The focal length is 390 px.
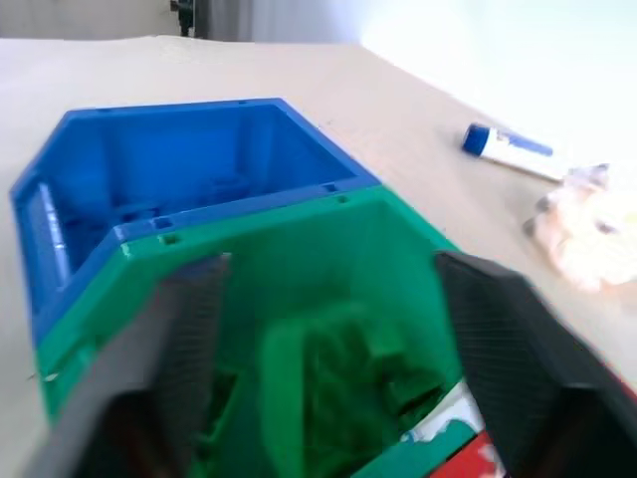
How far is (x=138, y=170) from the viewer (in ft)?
0.840

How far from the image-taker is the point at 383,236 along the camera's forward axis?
21.9 centimetres

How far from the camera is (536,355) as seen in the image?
0.063 metres

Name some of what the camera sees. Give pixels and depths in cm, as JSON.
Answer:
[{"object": "blurred green block", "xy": [338, 382], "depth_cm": 19.9}]

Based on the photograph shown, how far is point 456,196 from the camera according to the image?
400 mm

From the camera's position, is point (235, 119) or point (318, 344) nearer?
point (318, 344)

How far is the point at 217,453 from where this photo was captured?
0.164 metres

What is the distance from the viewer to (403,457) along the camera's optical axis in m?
0.119

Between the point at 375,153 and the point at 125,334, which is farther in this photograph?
the point at 375,153

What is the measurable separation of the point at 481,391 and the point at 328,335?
14.0 cm

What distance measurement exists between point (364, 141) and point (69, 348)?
389 millimetres

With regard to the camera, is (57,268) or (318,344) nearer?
(57,268)

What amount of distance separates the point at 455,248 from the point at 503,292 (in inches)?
4.93

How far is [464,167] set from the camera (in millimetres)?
456

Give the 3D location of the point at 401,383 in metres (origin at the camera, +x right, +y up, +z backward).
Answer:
(0.045, -0.075, -0.202)

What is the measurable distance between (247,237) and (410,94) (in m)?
0.557

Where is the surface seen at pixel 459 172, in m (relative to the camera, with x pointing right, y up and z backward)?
(0.165, 0.073, -0.444)

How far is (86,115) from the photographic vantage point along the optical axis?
0.221 m
